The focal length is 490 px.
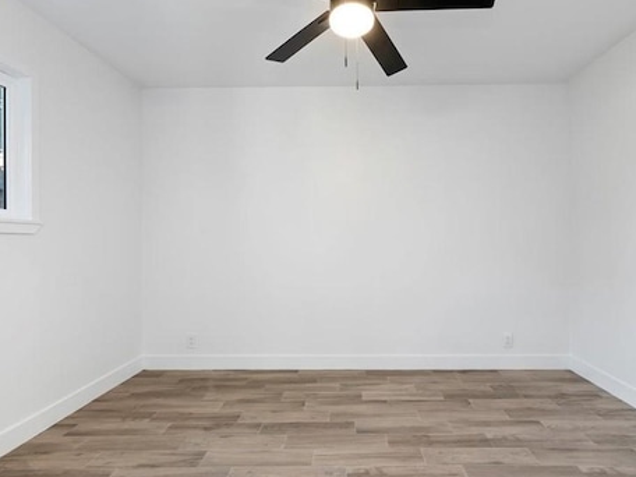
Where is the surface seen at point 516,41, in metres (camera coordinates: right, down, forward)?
(1.37, -1.36, 3.44)

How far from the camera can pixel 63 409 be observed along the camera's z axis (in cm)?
317

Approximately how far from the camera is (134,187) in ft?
14.1

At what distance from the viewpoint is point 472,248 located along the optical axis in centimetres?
440

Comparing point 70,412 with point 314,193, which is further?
point 314,193

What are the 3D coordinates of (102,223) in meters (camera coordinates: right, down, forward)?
(-1.67, -0.11, 3.75)

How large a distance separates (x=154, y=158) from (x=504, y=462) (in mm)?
3632

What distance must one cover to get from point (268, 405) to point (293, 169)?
2.05 metres

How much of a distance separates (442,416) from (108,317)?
2.59m

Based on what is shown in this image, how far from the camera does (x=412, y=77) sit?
417cm

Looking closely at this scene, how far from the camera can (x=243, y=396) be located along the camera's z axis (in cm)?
363

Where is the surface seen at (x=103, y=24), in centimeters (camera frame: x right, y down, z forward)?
(-137, -137, 309)

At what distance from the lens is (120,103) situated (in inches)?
159

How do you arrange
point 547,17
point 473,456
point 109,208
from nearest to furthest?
1. point 473,456
2. point 547,17
3. point 109,208

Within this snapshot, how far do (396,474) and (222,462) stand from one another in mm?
891

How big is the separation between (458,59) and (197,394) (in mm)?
3211

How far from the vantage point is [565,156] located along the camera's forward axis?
4.40 metres

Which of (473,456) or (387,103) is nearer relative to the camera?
(473,456)

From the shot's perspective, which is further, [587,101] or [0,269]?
[587,101]

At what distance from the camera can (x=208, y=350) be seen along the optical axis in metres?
4.42

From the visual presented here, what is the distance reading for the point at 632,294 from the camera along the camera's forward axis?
3.48 m

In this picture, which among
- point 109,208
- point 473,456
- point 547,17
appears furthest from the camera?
point 109,208

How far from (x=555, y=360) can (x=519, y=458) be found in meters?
2.06
